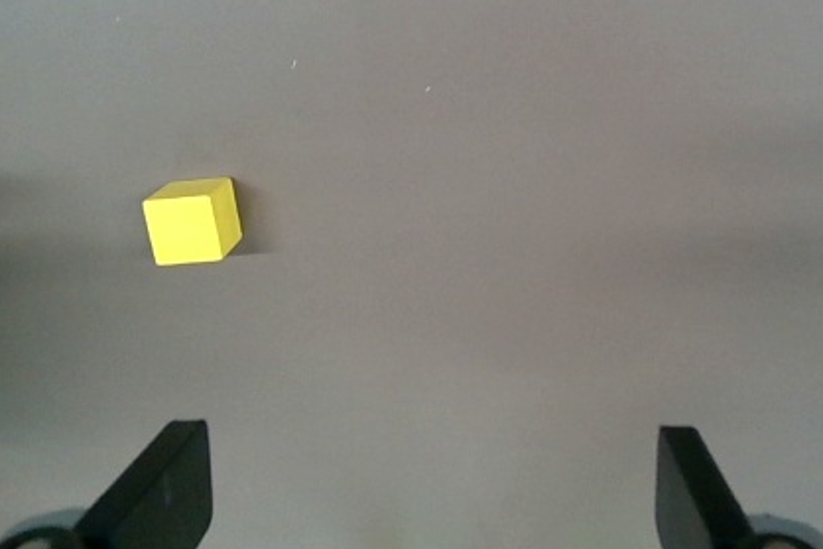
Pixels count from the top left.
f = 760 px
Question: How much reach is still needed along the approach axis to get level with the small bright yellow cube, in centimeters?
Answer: 37.6 cm.

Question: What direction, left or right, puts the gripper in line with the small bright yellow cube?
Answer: Left.

